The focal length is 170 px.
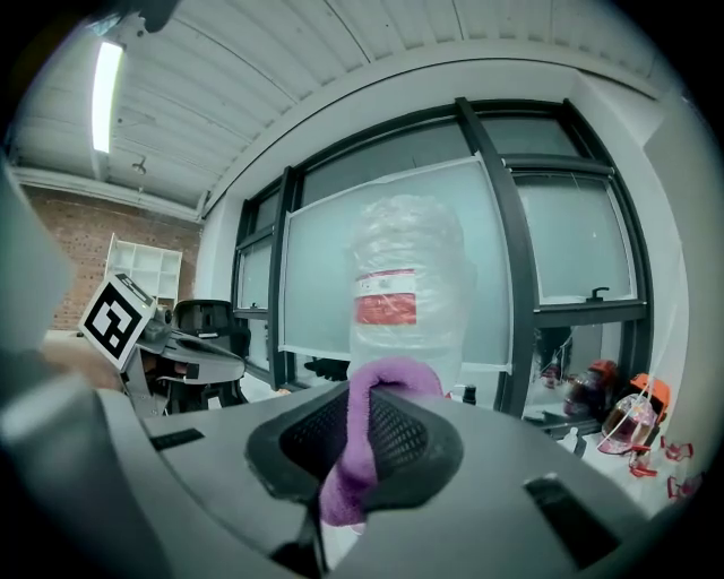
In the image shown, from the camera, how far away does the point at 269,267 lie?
4.584 ft

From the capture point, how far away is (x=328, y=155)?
134.4 cm

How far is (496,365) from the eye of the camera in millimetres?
678

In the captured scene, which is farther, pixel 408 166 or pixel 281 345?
pixel 281 345

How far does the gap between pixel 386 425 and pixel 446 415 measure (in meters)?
0.034

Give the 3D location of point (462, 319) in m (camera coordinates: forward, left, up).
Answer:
(0.292, -0.189, -0.045)

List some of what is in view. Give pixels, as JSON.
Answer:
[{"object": "cloth", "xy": [362, 437]}]

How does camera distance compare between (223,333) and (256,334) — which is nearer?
(223,333)

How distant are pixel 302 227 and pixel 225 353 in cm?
140.7

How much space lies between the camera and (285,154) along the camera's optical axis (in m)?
1.337

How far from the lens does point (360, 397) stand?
0.091 m

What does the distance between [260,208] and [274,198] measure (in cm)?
30.2

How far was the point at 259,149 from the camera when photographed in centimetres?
128.3

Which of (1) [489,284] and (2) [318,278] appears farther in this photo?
(2) [318,278]

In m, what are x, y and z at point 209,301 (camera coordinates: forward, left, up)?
(0.645, 0.708, -0.027)

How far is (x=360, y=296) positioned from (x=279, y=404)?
285 millimetres

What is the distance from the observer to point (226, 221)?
1721 mm

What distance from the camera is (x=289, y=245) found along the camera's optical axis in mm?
1444
